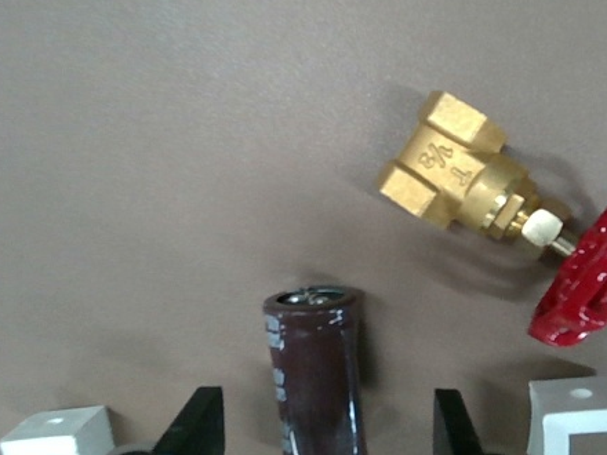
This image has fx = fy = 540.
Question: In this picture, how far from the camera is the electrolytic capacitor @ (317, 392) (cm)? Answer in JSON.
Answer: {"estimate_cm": 15.4}

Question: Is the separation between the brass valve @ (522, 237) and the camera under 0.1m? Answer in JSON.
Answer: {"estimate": false}

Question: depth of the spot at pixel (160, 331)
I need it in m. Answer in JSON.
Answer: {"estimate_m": 0.195}

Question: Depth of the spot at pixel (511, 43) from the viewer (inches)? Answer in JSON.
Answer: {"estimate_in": 6.3}

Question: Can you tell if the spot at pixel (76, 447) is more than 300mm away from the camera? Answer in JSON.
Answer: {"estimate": false}

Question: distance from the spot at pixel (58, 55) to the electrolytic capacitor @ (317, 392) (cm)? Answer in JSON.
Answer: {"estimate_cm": 14.0}

